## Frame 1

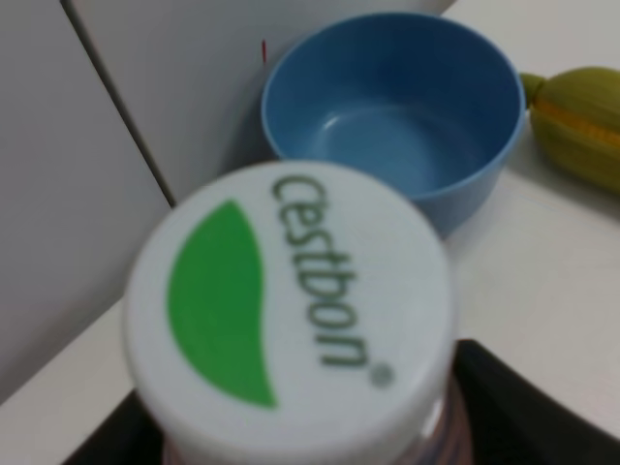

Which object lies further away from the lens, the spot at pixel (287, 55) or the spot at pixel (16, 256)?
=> The spot at pixel (287, 55)
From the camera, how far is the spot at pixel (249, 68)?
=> Approx. 25.7 cm
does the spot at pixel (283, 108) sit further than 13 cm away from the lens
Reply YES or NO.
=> YES
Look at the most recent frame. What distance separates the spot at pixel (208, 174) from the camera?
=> Approx. 27.4 cm
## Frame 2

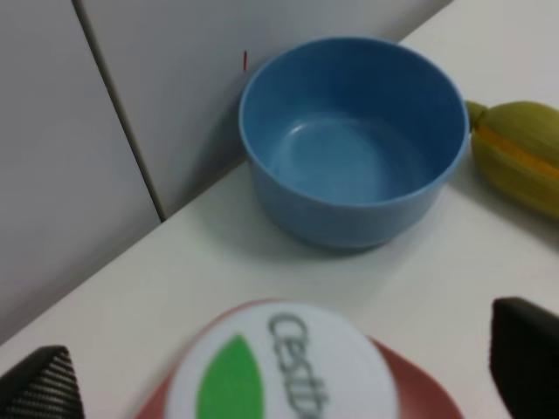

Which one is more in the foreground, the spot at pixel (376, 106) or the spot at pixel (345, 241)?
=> The spot at pixel (345, 241)
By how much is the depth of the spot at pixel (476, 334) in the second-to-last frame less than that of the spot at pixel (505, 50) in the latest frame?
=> 11.4 cm
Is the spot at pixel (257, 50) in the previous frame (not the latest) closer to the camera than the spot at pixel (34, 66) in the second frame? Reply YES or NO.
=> NO
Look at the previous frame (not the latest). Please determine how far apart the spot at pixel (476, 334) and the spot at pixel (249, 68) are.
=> Approx. 14.7 cm
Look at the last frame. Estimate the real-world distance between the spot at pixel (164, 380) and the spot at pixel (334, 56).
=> Approx. 17.8 cm
